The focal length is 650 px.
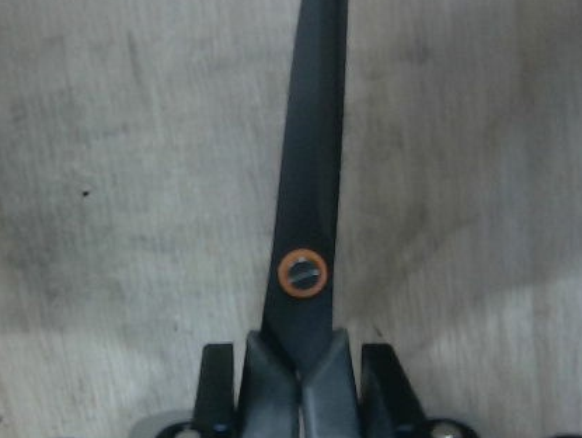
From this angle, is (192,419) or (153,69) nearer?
(192,419)

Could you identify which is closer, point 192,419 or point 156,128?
point 192,419

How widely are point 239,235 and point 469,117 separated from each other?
0.064 metres

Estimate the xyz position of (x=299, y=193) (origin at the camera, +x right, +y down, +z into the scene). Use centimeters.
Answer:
(0.2, -0.6, 14.2)

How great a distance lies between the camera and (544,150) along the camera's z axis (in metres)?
0.164

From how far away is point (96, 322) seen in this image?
0.168 metres

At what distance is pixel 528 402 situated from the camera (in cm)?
17.5

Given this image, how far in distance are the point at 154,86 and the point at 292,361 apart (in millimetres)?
74

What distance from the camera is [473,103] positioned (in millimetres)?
161

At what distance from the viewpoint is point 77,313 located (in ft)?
0.548

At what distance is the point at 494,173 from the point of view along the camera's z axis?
164mm

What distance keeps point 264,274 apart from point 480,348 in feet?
0.193

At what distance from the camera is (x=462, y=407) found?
17.5 cm

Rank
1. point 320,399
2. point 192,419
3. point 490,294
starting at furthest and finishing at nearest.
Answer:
point 490,294
point 320,399
point 192,419

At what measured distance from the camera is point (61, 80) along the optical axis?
157 mm

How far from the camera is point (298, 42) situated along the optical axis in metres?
0.145

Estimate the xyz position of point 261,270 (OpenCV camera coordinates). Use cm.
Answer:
(-0.8, 1.3, 16.7)

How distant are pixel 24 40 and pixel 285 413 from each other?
0.356 feet

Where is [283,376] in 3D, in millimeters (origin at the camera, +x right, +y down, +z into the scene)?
(-2, 35, 145)

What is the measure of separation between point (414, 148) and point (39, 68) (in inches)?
3.74

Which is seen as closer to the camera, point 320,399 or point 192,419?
point 192,419

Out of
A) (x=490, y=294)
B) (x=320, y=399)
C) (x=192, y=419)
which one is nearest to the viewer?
(x=192, y=419)
